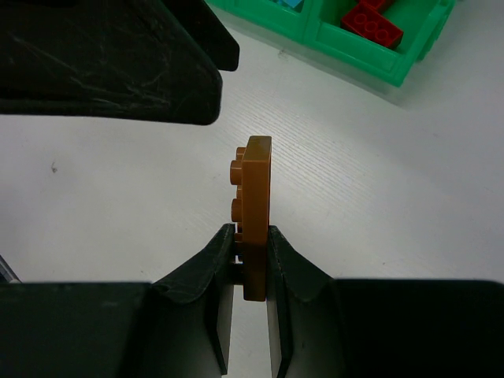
Can you estimate how long the orange-brown lego at pixel (x=256, y=206) is? 68 mm
What is the true 3D distance from the red lego at pixel (x=370, y=23) to the orange-brown lego at pixel (x=256, y=206)? 319 mm
Camera distance of the red lego at pixel (x=370, y=23)? 336 mm
